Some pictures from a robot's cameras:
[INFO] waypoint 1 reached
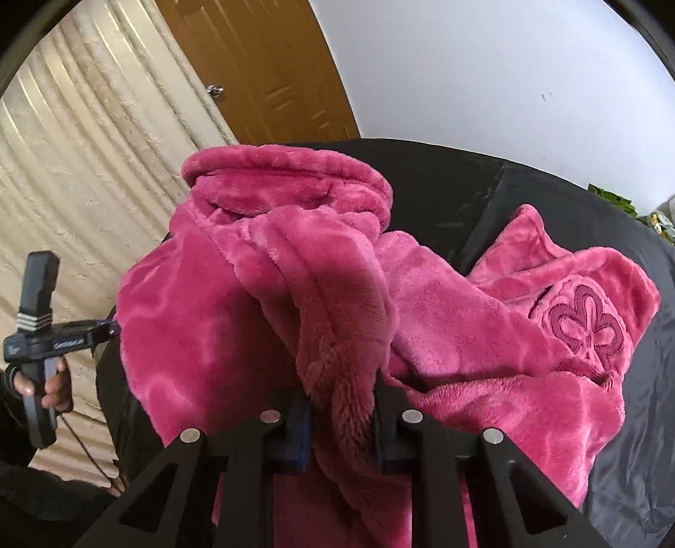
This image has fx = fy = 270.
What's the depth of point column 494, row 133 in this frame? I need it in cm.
106.2cm
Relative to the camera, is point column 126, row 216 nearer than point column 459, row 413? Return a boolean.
False
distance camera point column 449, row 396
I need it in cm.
11.0cm
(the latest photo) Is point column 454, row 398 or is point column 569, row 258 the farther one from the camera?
Point column 569, row 258
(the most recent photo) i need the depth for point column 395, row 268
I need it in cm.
15.7cm
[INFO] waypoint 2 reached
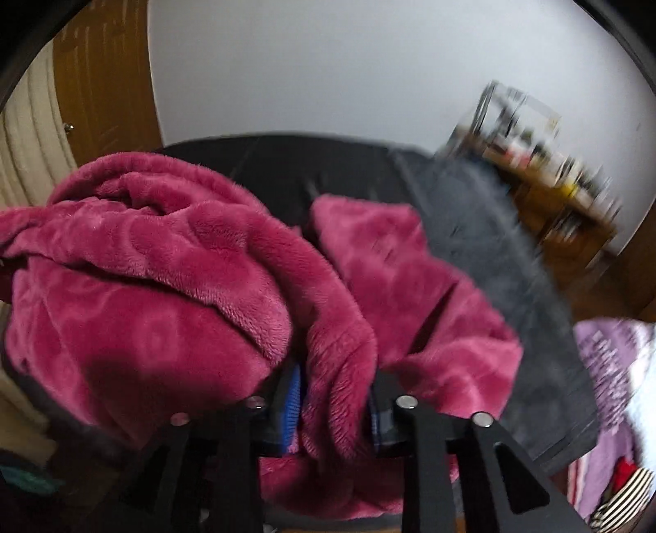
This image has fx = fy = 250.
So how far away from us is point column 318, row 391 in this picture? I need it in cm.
8.1cm
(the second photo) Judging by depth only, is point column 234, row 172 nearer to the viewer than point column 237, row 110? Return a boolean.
True
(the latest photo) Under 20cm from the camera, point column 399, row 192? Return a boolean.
False
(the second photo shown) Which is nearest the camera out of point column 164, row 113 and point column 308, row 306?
Point column 308, row 306
